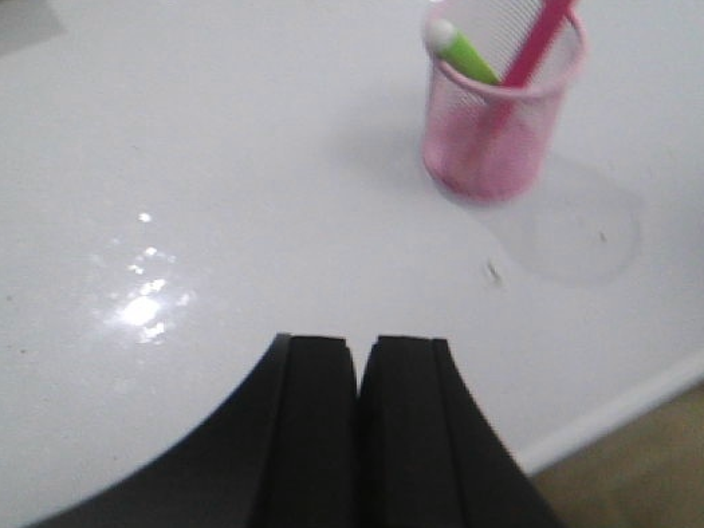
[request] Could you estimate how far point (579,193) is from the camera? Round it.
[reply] 42 cm
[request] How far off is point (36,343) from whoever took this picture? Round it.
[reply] 38 cm
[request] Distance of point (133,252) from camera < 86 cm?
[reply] yes
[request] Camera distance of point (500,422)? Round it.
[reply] 35 cm
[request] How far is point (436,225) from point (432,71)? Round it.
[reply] 10 cm
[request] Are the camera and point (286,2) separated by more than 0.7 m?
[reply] no
